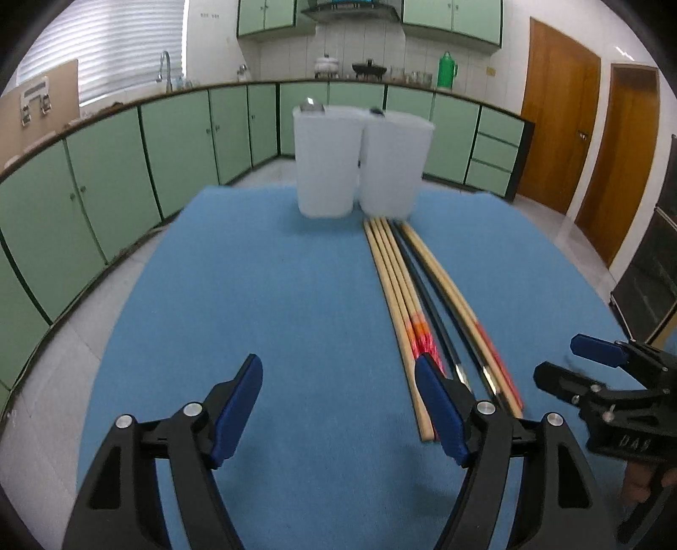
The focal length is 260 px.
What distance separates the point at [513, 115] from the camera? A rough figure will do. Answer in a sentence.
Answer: The camera's distance to the point at [513, 115] comes out to 1.2 meters.
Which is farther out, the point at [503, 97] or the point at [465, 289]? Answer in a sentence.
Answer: Of the two, the point at [503, 97] and the point at [465, 289], the farther is the point at [503, 97].
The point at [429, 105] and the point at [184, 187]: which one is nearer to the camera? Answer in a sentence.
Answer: Checking the point at [429, 105] against the point at [184, 187], the one with less depth is the point at [184, 187].
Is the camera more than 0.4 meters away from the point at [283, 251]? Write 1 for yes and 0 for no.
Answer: 0
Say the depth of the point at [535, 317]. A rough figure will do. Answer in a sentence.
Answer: The camera's distance to the point at [535, 317] comes out to 0.2 meters.
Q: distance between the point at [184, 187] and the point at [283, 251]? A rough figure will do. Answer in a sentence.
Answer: The segment joining the point at [184, 187] and the point at [283, 251] has a length of 1.4 meters.
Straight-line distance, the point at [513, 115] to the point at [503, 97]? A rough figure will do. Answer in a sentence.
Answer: A straight line from the point at [513, 115] to the point at [503, 97] would be 0.6 meters long.
